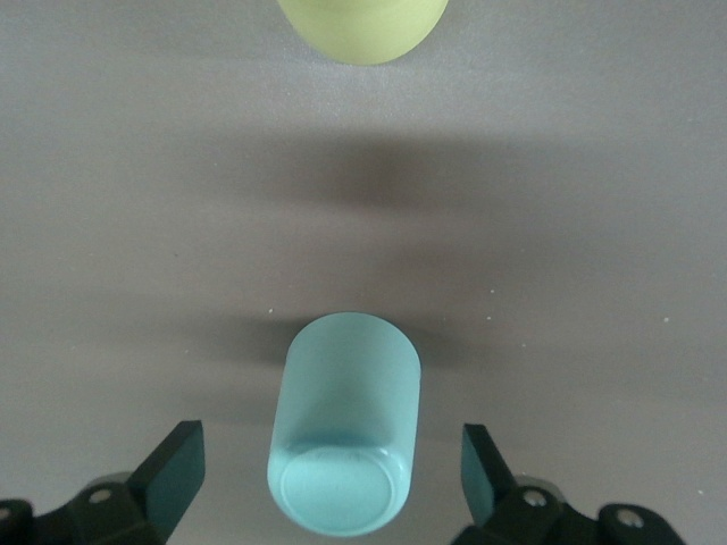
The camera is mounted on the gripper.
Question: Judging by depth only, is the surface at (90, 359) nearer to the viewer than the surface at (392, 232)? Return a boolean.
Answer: False

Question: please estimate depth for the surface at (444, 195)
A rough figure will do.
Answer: Estimated at 21 centimetres.

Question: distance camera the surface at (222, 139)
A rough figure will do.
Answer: Somewhere near 21 centimetres.

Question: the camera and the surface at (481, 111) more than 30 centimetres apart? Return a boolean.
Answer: False

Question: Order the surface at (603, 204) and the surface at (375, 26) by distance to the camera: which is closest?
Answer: The surface at (375, 26).

